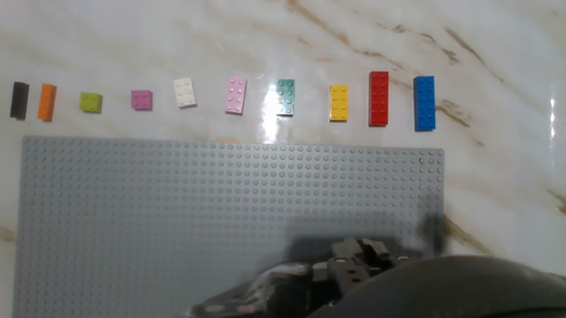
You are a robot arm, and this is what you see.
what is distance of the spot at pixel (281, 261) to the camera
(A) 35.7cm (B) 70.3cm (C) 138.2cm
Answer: A
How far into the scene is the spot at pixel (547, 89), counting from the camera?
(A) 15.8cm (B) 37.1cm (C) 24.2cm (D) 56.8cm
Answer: B
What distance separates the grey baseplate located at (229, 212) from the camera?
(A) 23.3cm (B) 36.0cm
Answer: B
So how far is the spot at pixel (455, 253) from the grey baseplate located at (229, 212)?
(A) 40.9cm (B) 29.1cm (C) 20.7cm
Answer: C
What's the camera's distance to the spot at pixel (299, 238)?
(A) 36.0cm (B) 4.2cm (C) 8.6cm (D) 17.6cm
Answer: A
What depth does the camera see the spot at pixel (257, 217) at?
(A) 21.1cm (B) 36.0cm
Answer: B
